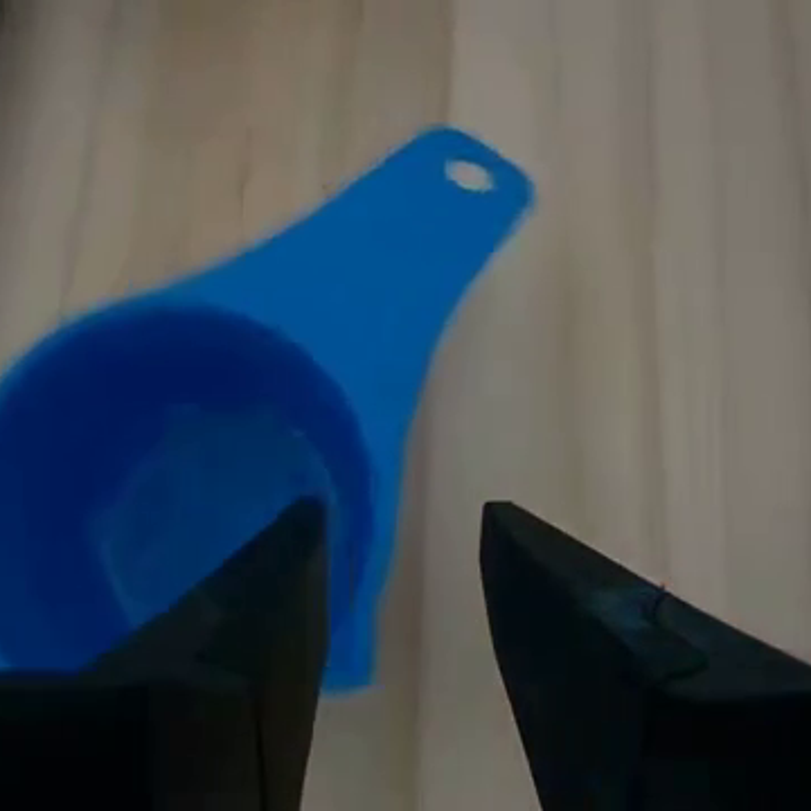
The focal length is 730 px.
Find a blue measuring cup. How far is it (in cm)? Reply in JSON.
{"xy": [210, 402], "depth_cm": 15.9}
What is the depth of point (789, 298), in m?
0.176
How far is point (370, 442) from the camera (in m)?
0.126
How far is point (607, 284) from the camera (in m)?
0.179
